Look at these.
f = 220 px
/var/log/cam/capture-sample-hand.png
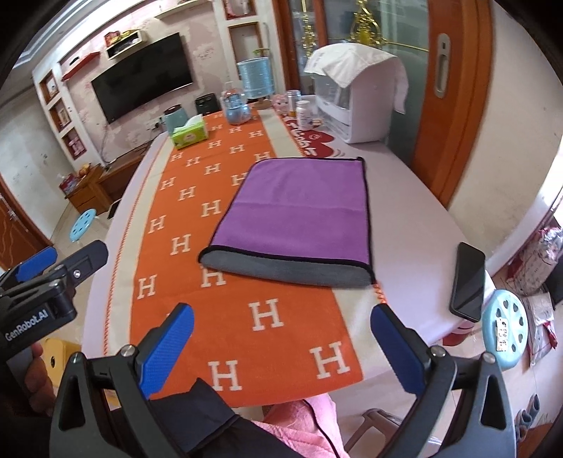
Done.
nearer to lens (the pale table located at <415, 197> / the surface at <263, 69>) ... pale table located at <415, 197>
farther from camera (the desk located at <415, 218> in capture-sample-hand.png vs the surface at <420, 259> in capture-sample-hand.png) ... desk located at <415, 218> in capture-sample-hand.png
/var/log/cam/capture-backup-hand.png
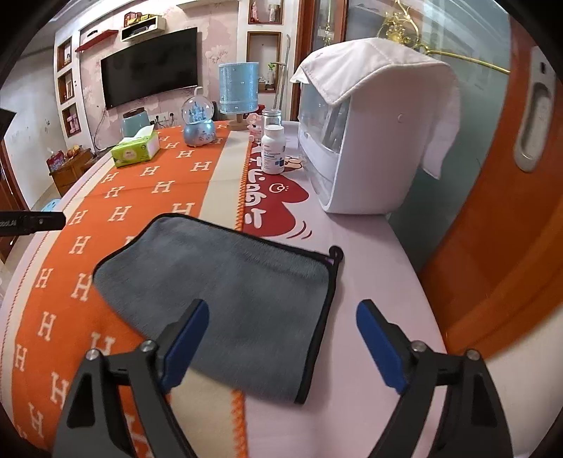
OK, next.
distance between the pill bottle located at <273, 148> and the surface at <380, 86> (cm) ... 26.1
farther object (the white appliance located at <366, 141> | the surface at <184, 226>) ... surface at <184, 226>
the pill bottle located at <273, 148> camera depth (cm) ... 41.1
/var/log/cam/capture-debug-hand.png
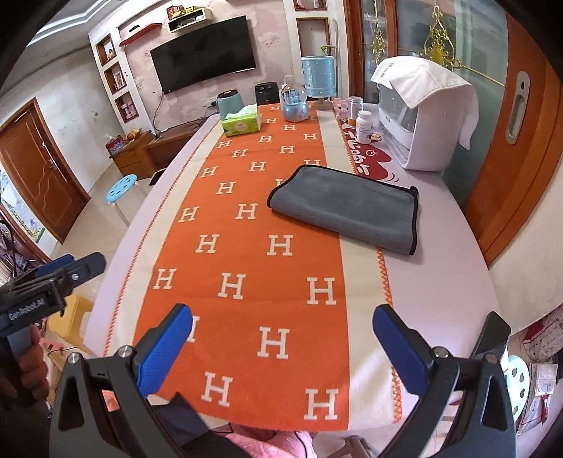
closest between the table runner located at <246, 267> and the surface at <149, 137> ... table runner located at <246, 267>
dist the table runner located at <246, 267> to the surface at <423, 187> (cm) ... 46.7
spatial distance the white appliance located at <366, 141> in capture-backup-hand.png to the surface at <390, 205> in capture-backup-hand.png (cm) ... 14.3
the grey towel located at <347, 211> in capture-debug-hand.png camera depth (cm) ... 40.9
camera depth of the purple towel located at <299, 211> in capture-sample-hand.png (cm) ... 42.4
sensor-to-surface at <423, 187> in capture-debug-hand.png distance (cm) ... 45.1
